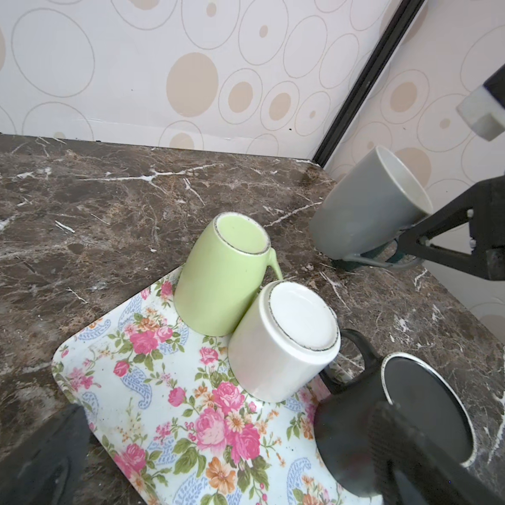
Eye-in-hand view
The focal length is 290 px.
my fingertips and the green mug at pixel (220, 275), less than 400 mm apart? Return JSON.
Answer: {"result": true}
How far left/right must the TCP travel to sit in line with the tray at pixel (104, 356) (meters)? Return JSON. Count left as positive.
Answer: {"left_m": 0.107}
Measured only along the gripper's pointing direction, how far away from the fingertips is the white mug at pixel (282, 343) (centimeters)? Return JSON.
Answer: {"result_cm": 11.7}
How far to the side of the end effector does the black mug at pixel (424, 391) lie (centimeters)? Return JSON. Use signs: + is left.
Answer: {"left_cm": -16.0}
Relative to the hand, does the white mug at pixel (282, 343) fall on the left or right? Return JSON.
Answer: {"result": "right"}
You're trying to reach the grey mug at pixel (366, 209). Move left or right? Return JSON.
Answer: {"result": "right"}
